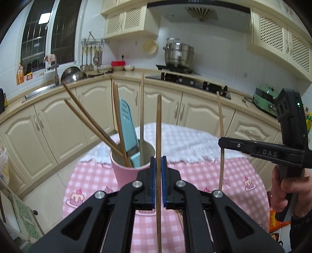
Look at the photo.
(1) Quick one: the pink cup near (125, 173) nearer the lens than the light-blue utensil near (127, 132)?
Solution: Yep
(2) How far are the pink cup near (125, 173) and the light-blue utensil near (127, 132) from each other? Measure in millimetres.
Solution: 78 mm
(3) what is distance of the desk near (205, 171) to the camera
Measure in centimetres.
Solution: 31 cm
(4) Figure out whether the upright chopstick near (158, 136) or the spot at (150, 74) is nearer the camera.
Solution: The upright chopstick near (158, 136)
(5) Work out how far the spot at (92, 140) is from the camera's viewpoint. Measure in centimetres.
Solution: 125 cm
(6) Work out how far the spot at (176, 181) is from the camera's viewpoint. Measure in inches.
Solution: 3 in
